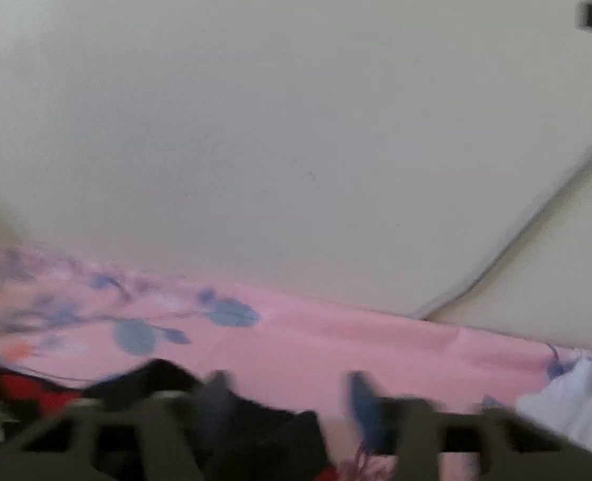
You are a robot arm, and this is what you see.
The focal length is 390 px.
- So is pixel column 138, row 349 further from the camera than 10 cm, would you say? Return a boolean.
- True
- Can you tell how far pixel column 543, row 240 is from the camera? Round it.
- 22 cm.
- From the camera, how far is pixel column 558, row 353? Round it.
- 21 cm.
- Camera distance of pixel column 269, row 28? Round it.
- 21 cm.
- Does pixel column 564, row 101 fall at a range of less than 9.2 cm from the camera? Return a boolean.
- False
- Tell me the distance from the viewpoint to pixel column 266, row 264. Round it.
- 28 cm.
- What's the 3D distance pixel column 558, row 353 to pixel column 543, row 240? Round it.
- 7 cm.
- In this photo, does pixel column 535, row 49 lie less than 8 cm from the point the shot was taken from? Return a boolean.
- False
